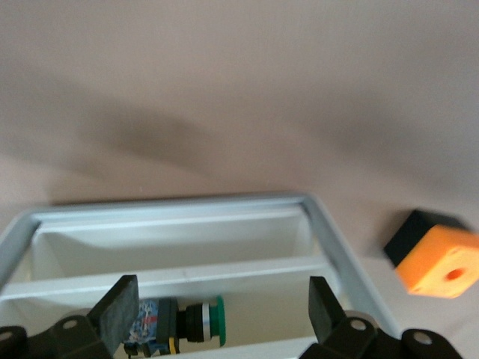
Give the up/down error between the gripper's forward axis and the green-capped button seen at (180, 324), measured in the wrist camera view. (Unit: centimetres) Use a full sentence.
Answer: The gripper's vertical error to the green-capped button seen at (180, 324), expressed in its own frame, is 5.3 centimeters down.
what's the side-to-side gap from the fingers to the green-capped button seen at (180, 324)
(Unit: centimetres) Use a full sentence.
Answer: The side-to-side move that centers the gripper on the green-capped button seen at (180, 324) is 3.7 centimeters to the left.
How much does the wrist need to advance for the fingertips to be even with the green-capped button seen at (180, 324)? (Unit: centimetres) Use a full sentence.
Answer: The approach depth from the fingertips to the green-capped button seen at (180, 324) is about 5.6 centimeters.
